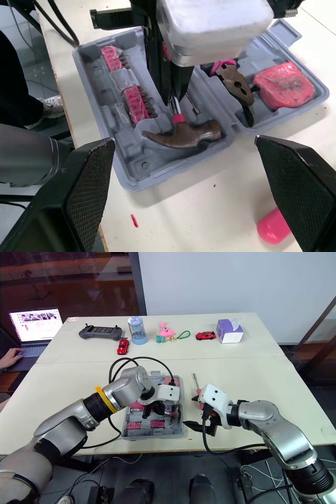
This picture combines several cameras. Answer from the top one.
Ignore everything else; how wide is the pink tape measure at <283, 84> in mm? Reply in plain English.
The pink tape measure at <283, 84> measures 58 millimetres across.

